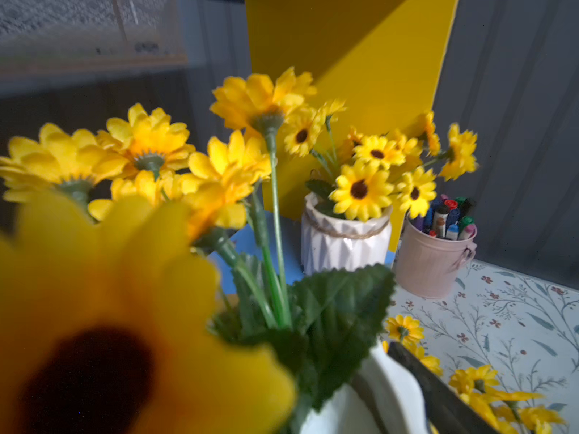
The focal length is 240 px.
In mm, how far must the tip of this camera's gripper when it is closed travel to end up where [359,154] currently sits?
165

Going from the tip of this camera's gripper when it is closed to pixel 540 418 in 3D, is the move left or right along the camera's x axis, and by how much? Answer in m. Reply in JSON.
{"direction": "right", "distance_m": 0.186}

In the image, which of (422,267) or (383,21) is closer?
(383,21)

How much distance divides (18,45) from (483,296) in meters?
0.627

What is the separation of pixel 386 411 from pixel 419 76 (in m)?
0.239

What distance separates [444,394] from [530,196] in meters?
0.568

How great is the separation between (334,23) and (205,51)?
0.798 ft

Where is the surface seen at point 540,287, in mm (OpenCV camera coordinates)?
(424, 112, 453)

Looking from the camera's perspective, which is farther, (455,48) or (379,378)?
(455,48)

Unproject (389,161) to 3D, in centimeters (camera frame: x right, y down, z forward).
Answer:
(7.9, -4.1, 20.3)

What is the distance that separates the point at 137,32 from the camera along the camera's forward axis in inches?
7.91

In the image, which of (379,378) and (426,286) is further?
(426,286)

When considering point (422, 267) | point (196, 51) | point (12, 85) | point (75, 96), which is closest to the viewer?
point (12, 85)

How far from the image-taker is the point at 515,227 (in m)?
0.510

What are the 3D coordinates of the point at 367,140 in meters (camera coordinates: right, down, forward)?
(0.066, -0.061, 0.216)

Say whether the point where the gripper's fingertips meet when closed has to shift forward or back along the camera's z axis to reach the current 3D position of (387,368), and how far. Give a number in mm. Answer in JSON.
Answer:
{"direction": "back", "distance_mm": 23}

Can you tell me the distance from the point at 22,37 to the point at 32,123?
0.124 meters

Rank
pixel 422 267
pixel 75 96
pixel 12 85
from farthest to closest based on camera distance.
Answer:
pixel 422 267 > pixel 75 96 > pixel 12 85

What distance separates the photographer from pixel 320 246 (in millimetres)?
240

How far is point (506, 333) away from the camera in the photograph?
38.6cm

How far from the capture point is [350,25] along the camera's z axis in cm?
22.8

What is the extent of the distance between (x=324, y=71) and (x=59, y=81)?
0.924 feet

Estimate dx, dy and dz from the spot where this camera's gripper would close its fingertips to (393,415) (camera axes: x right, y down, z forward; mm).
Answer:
(36, -1, -28)

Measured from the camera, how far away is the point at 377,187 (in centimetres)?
16.9

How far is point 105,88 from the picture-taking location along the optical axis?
27.5cm

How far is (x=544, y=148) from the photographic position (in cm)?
43.7

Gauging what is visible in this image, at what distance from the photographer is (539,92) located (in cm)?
41.2
